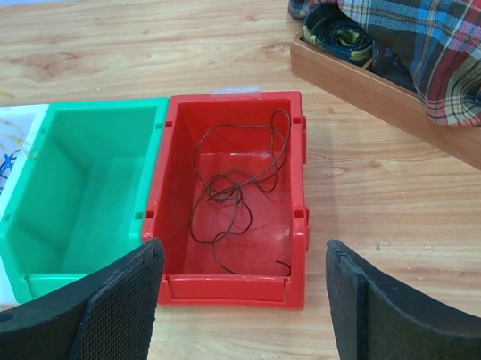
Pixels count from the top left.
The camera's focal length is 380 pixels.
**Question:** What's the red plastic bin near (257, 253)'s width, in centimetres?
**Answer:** About 12.0 centimetres.

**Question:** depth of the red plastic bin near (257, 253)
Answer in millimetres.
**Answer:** About 347 millimetres.

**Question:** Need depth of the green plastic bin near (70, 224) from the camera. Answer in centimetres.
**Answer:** About 38.0 centimetres.

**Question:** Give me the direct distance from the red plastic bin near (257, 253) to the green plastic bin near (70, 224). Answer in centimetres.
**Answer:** About 19.0 centimetres.

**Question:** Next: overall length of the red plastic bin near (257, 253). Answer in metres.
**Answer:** About 0.179 metres.

